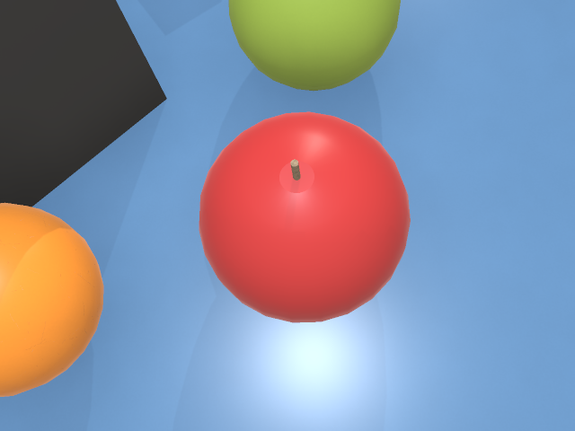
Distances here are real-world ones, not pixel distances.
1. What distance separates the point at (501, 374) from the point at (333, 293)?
89 mm
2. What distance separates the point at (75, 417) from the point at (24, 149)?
116 mm
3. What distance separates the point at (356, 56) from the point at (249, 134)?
68 mm
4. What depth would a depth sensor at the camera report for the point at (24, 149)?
244 mm
